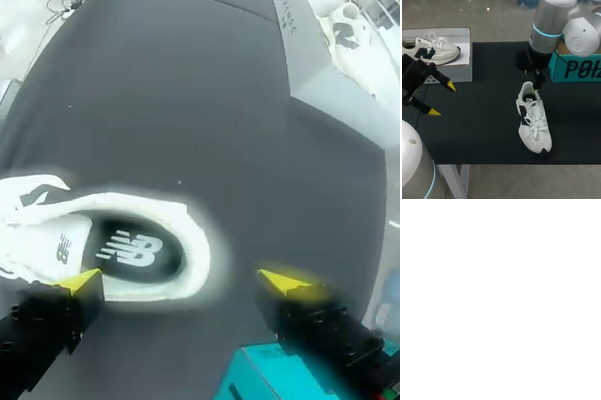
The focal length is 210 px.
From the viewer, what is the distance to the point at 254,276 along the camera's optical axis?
9.94 inches

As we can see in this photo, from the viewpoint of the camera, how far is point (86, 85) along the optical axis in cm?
22.4

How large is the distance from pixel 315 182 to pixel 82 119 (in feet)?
1.075

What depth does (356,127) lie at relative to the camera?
1.016 feet

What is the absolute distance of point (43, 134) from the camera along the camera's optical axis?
208mm

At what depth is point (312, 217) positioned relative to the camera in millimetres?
277

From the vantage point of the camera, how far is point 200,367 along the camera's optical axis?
230 millimetres

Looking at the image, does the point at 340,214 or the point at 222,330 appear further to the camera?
the point at 340,214

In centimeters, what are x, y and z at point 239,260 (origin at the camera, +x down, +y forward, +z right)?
(7.3, 24.9, 4.8)

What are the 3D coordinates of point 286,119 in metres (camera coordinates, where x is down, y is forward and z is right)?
(-0.116, 0.280, 0.129)

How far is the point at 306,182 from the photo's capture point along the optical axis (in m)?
0.279

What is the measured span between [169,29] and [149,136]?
0.642 feet

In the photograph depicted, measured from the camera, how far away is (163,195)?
23.6cm

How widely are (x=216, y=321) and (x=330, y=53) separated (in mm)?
375

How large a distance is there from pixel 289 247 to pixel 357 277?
0.643 feet

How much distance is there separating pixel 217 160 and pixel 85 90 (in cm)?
19.4

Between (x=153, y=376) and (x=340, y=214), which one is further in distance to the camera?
(x=340, y=214)

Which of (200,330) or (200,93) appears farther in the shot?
(200,93)

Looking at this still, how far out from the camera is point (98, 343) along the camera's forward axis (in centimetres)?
20.5

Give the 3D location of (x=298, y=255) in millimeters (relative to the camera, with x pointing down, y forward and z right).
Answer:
(76, 269, 138)

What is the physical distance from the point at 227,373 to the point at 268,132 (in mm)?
344
